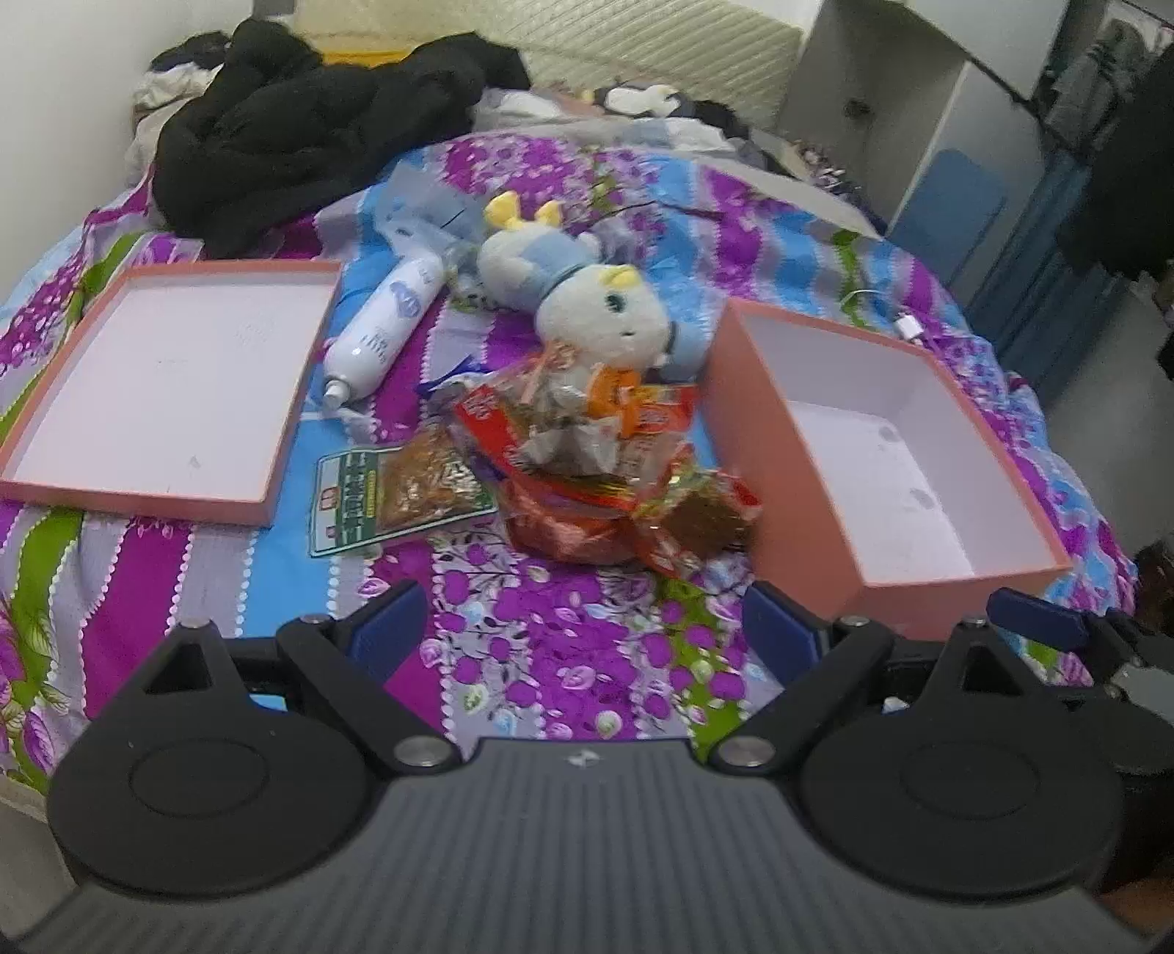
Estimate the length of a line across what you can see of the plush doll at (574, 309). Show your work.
Actual size ≈ 10.0 cm
Endpoints: (548, 342), (612, 265)
Size in the image = √((612 - 548)² + (342 - 265)²) = 100 px
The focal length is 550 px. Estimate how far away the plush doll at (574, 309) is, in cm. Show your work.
Depth = focal length · actual size / size in the image = 550 · 10.0 / 100 = 55.0 cm
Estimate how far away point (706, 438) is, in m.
0.549
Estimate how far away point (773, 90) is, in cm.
167.8
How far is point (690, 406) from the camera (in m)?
0.463
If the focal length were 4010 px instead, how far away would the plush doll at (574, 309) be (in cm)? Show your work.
Depth = focal length · actual size / size in the image = 4010 · 10.0 / 100 = 401.0 cm
